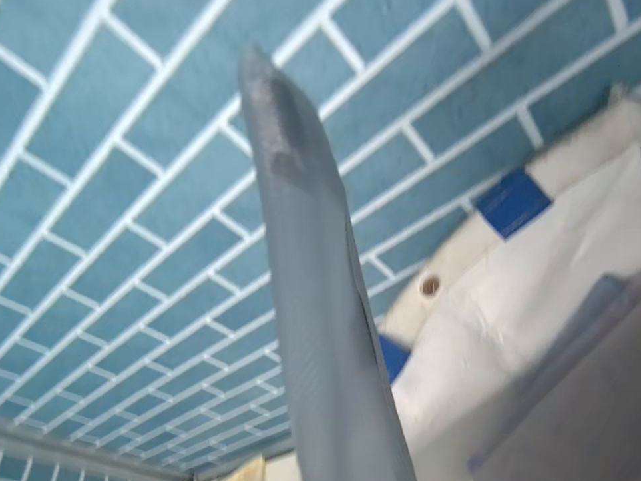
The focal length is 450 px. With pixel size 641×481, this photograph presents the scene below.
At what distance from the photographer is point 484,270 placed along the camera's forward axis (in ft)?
1.071

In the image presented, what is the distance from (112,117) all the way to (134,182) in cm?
4.9

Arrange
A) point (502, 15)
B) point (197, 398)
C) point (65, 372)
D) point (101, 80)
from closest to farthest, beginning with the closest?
point (502, 15) < point (101, 80) < point (65, 372) < point (197, 398)

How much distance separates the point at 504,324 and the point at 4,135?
380mm

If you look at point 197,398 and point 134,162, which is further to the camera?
point 197,398

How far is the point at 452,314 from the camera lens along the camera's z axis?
1.097 feet

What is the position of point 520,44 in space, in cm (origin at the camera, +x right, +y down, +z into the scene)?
(11.5, -10.2, 27.5)

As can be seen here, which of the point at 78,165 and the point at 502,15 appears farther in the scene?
the point at 78,165

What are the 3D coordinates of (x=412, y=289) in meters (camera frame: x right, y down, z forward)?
(0.067, 0.035, 0.321)

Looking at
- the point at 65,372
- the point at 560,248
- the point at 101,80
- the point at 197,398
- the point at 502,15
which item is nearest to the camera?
the point at 502,15

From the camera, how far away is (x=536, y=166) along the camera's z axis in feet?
0.969

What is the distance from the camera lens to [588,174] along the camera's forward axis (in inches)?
11.48

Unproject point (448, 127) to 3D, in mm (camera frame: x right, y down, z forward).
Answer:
(85, -67, 311)

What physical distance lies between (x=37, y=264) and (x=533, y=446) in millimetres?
442

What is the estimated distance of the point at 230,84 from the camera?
0.291 meters

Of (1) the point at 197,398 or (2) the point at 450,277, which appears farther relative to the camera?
(1) the point at 197,398

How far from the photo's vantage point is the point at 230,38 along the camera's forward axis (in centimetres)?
27.3

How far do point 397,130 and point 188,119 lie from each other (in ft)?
0.450

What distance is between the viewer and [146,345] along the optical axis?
1.611 feet

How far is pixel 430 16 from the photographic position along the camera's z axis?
0.266m

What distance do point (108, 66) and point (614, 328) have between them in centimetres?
39.7

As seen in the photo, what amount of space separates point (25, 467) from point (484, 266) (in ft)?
2.315

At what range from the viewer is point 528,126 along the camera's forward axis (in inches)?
12.25
